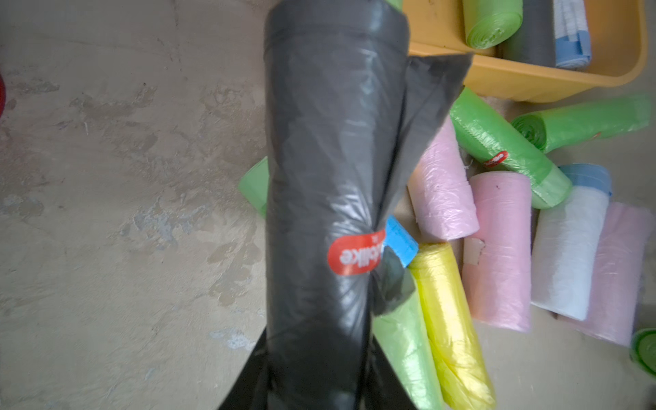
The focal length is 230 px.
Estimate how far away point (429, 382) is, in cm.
17.9
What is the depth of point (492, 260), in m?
0.209
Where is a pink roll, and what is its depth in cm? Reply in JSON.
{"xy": [497, 248], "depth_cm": 20.8}
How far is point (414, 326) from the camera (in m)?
0.178
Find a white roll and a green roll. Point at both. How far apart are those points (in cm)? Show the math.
White roll: pixel (570, 224), depth ≈ 22.8 cm
Green roll: pixel (552, 128), depth ≈ 23.0 cm
Difference across the image ≈ 9.1 cm
Depth difference = 23.0 - 22.8 = 0.2 cm
Total distance = sqrt(difference across the image^2 + depth difference^2) = sqrt(9.1^2 + 0.2^2) = 9.1 cm
